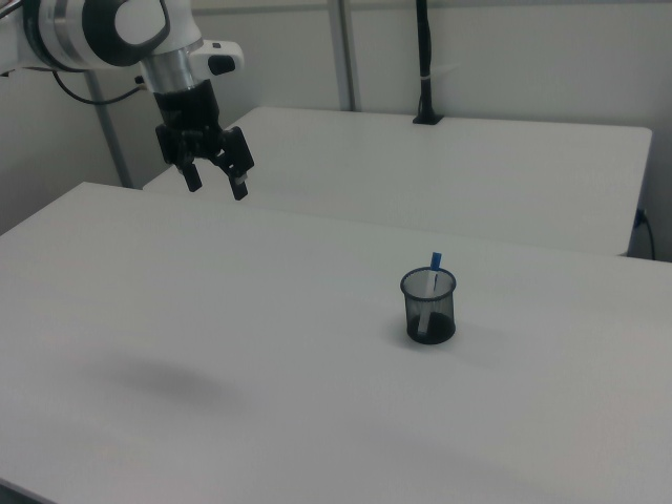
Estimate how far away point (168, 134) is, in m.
0.903
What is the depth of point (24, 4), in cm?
70.9
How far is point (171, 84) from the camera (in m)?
0.790
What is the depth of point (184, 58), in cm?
78.0
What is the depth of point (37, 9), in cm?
69.7
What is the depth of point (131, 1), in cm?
68.3
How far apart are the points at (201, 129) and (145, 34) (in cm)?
16.5
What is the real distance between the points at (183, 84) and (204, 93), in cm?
3.5
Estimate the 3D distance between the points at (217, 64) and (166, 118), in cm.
10.0
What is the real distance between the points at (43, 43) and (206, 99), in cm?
19.9
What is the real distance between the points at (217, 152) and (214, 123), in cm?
4.5
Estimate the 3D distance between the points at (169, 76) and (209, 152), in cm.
11.5
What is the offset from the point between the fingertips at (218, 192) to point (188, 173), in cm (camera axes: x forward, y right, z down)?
0.4, -4.5, -2.8
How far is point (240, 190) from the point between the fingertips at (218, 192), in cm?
5.7
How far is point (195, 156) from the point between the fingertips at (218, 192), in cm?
6.4
